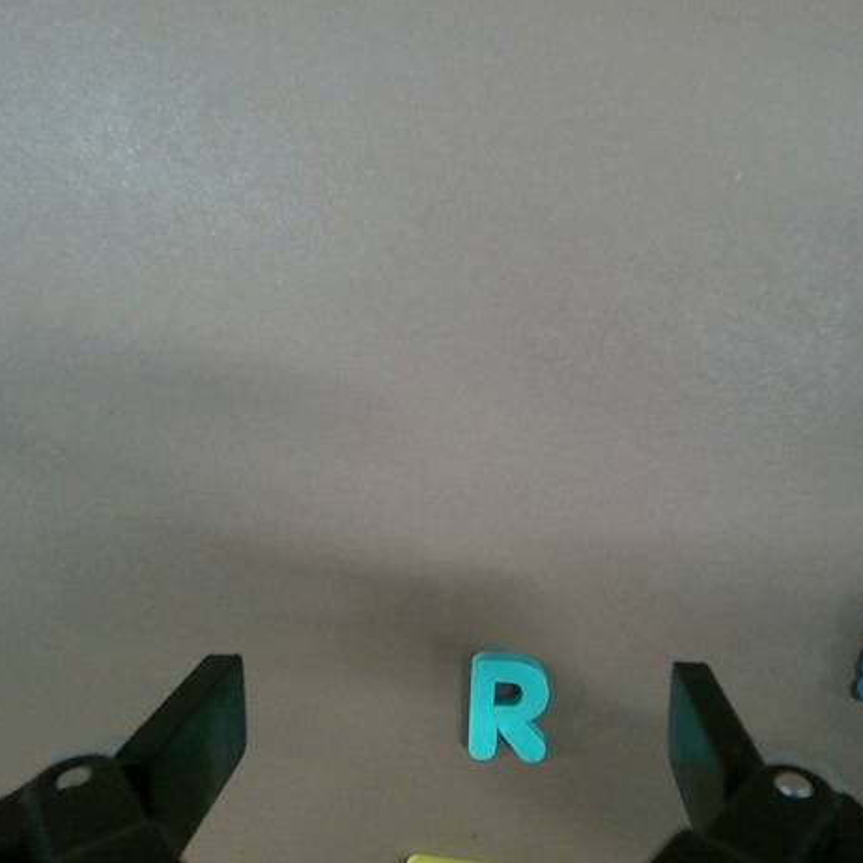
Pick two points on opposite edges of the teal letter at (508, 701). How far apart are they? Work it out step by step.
Actual size ~ 2.8 cm
Edge pixels: (507, 739), (510, 654)
Apparent size = sqrt((510 - 507)**2 + (739 - 654)**2) = 85 px
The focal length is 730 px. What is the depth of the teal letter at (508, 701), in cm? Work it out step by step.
Distance = focal length * actual size / apparent size = 730 * 2.8 / 85 = 24.0 cm
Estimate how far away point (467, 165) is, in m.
0.23
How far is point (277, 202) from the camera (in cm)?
22.7
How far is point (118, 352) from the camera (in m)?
0.23
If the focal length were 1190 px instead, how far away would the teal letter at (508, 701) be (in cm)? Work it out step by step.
Distance = focal length * actual size / apparent size = 1190 * 2.8 / 85 = 39.2 cm
